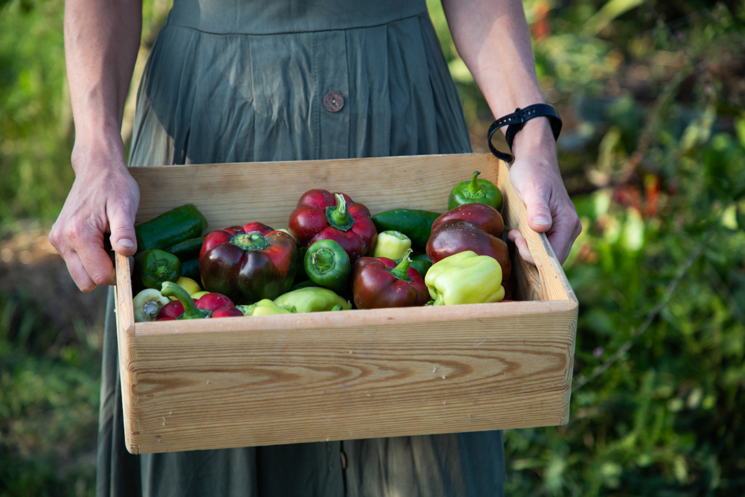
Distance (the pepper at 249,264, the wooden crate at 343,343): 15.6cm
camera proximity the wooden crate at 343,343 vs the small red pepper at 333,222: the wooden crate
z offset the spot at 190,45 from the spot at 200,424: 23.4cm
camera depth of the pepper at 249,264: 80.8cm
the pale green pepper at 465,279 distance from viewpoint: 78.4cm
